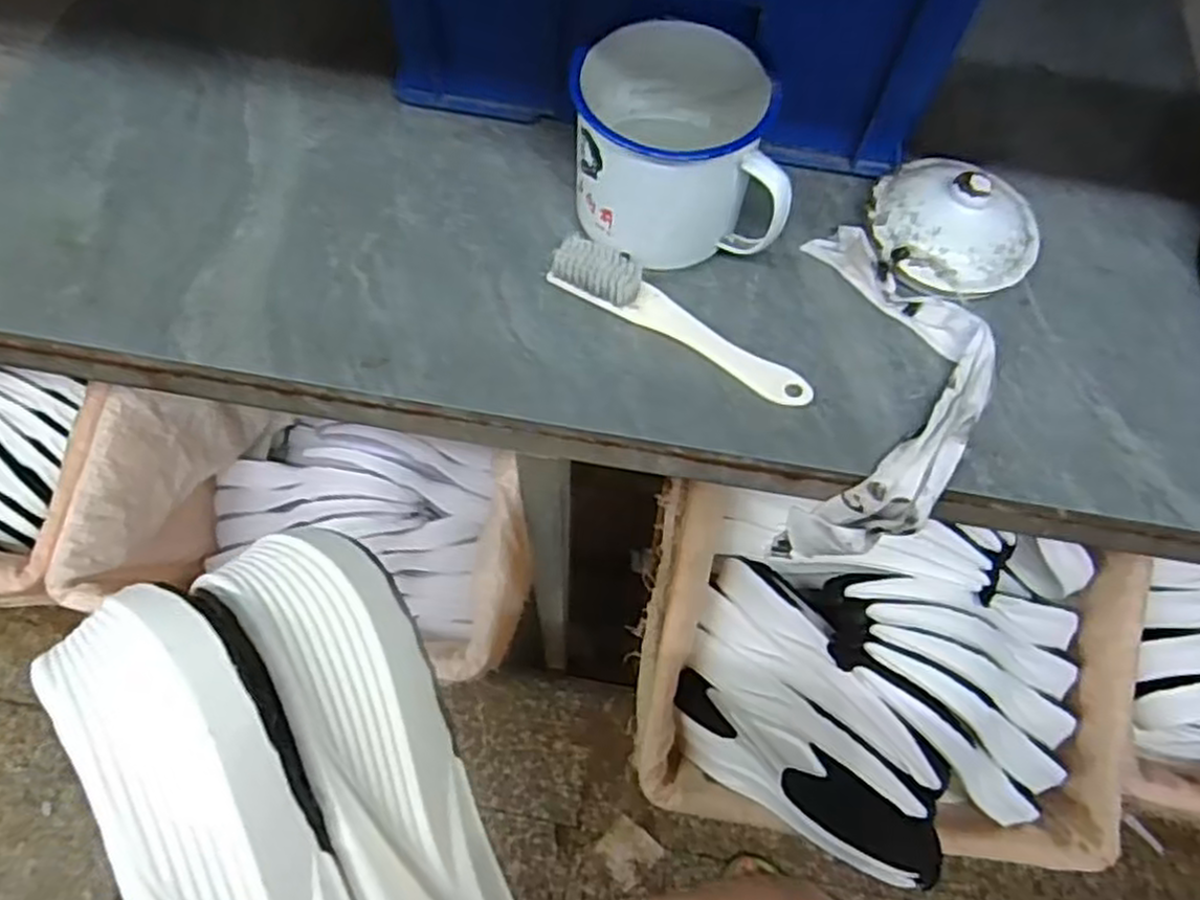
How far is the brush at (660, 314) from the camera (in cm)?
44.0
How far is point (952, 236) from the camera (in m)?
0.44
